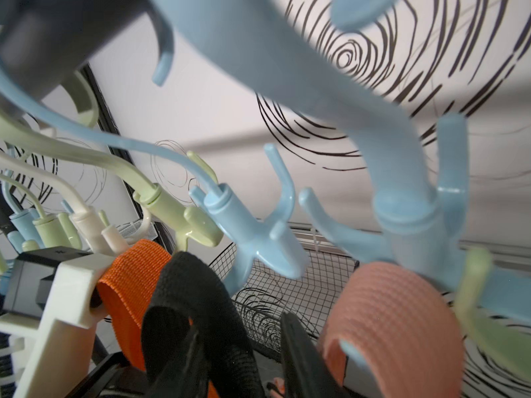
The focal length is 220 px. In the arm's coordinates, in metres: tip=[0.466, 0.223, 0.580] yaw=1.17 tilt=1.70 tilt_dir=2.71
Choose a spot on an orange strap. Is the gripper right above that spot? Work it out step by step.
Orange strap: pixel (138, 272)
Spot straight below the gripper: (247, 324)
Error right in the picture ≈ -0.070 m
Error up in the picture ≈ 0.044 m
Picture right, in the arm's axes = (cos(yaw), sin(yaw)) = (cos(1.17), sin(1.17)) = (0.390, 0.921)
Picture up, in the arm's axes = (-sin(yaw), cos(yaw)) = (-0.921, 0.390)
Move = error right × picture right + error up × picture up = -0.070 × (0.390, 0.921) + 0.044 × (-0.921, 0.390) = (-0.068, -0.047) m
Goal = tip + move = (0.466, 0.223) + (-0.068, -0.047) = (0.398, 0.176) m
Distance to move = √((-0.068)² + (-0.047)²) = 0.083 m
Lined up (within 0.02 m)? 0.083 ≥ 0.02, so no
